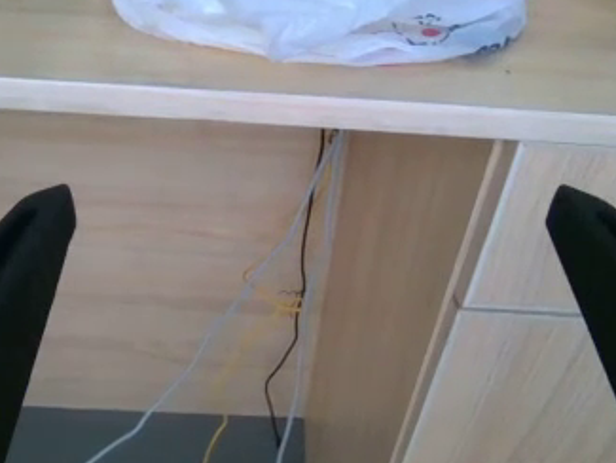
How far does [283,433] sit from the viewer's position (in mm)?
1193

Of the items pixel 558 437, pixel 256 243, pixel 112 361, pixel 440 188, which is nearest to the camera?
pixel 440 188

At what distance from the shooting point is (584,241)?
0.402 ft

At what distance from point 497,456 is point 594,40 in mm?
347

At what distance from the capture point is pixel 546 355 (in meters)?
0.48

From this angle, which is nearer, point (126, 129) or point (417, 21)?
point (417, 21)

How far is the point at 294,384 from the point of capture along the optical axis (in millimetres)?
1159

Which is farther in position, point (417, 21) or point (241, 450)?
point (241, 450)

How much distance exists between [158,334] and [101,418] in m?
0.24

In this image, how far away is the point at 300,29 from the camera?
316 millimetres

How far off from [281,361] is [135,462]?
331 millimetres

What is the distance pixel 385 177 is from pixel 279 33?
0.35 meters

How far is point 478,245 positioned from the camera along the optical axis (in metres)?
0.42

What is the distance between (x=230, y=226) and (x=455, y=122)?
2.075 feet

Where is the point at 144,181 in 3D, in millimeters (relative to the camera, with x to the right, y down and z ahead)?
(-242, -72, 896)

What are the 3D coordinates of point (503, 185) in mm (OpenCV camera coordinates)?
(116, -27, 382)

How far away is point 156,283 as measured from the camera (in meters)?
1.02

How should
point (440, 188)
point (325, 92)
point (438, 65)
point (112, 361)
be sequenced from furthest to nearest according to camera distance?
point (112, 361), point (440, 188), point (438, 65), point (325, 92)

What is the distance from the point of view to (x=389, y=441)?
23.12 inches

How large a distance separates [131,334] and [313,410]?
0.35 meters

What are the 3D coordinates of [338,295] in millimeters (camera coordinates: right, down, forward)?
(39, 92, 888)

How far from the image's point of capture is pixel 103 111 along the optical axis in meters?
0.34

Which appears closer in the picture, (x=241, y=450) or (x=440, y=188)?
(x=440, y=188)
